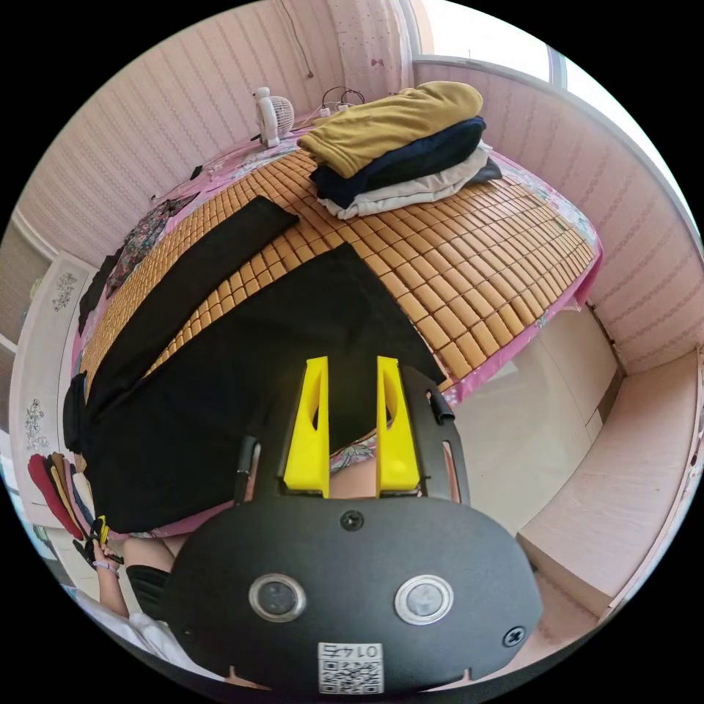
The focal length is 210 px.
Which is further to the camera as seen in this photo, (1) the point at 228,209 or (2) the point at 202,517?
(1) the point at 228,209

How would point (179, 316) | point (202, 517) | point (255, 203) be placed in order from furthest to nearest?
point (255, 203), point (179, 316), point (202, 517)

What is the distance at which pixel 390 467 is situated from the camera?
62 millimetres

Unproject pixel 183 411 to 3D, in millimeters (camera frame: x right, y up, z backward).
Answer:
(-250, -78, -236)

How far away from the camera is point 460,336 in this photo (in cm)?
21.1

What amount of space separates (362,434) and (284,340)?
0.139 metres

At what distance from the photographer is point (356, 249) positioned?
10.55 inches

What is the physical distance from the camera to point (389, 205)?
269 millimetres

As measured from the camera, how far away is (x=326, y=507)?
0.046m

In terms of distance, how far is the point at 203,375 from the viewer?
0.806ft

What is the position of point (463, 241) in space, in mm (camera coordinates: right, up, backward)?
(157, 167, -242)

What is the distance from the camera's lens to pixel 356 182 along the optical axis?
0.720 feet

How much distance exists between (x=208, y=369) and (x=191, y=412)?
2.65 inches

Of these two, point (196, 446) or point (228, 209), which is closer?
point (196, 446)

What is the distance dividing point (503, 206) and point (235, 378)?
1.737 feet

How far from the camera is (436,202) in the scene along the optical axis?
0.275 meters

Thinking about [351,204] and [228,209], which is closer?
[351,204]

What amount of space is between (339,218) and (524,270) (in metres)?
0.295

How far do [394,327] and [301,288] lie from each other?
0.130m

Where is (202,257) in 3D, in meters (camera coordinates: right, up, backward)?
(-0.315, 0.211, -0.330)

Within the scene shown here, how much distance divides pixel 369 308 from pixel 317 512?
0.214 metres

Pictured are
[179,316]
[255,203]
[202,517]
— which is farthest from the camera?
[255,203]

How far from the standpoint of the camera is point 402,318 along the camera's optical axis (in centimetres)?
22.4
